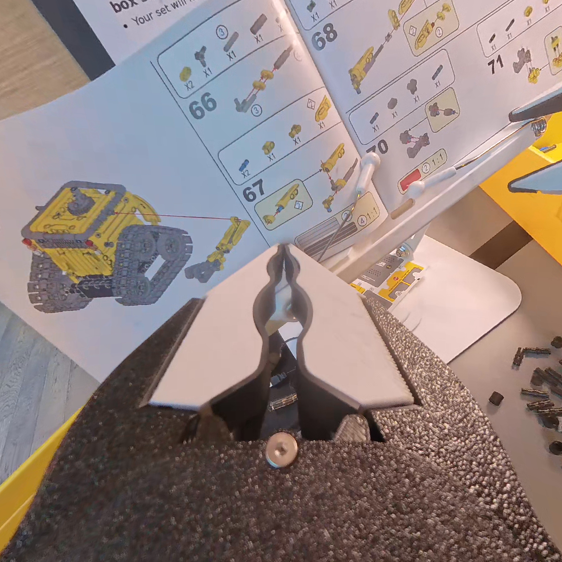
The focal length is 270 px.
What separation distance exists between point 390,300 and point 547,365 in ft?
0.446

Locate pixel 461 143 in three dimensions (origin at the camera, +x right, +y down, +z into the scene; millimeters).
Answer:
(110, -84, 162)

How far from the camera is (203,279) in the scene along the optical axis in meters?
0.144

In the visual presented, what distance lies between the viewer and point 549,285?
25.8 centimetres

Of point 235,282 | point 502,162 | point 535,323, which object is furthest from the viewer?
point 535,323

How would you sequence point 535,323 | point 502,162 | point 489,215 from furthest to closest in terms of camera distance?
point 489,215 → point 535,323 → point 502,162

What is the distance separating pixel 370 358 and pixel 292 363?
0.245 m

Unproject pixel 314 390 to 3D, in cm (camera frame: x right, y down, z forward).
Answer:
(0.9, 2.8, 7.1)

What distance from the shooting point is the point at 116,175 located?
4.85 inches

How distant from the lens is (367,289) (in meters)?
0.323

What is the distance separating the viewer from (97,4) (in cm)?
11.4

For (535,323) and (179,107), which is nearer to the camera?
(179,107)

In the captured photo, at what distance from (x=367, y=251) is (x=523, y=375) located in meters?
0.195

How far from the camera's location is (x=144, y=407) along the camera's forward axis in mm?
64

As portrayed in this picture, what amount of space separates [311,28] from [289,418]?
0.978ft

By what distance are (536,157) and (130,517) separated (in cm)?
35.0

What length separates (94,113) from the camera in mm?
116

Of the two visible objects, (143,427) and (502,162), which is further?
(502,162)

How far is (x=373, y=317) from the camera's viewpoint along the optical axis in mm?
88

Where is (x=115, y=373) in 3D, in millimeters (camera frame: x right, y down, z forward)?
(-42, 24, 72)

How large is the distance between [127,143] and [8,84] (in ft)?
0.169

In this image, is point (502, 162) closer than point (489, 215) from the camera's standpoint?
Yes

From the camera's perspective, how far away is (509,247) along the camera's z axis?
11.75 inches
